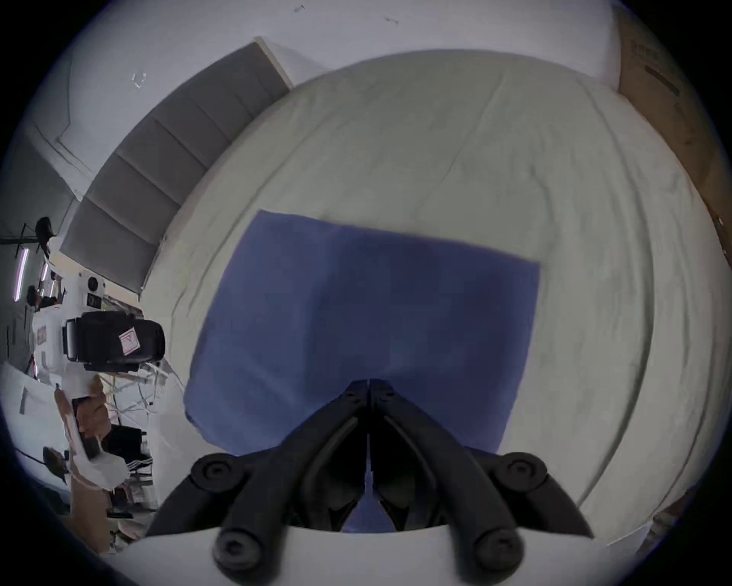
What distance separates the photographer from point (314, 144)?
10.94 inches

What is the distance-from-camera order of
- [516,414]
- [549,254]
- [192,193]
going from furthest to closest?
[192,193]
[549,254]
[516,414]

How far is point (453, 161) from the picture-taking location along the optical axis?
173mm

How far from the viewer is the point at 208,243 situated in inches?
11.38

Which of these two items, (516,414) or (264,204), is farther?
(264,204)

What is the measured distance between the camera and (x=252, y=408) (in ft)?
0.533

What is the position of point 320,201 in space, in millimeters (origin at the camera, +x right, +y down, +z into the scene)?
(-48, -98, 214)

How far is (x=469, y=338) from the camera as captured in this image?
12.2 centimetres

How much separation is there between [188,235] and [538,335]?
0.573 m

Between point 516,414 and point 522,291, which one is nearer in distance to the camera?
point 516,414

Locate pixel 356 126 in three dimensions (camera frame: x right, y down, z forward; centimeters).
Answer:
(-1.4, -24.5, 25.9)

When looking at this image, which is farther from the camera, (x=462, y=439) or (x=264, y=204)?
(x=264, y=204)

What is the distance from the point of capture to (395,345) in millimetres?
138

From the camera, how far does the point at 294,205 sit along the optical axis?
9.00 inches

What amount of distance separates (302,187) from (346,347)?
0.653 feet

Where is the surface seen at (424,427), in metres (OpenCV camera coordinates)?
(0.020, 0.047, 0.064)

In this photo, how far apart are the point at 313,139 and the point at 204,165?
58.9 cm

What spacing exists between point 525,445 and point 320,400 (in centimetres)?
14.2

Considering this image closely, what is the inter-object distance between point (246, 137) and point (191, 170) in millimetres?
234

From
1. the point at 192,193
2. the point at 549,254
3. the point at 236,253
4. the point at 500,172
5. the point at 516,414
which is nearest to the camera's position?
the point at 516,414

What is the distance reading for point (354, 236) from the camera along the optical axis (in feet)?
0.585

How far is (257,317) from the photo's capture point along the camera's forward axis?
0.191m

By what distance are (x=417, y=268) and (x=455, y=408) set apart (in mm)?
96
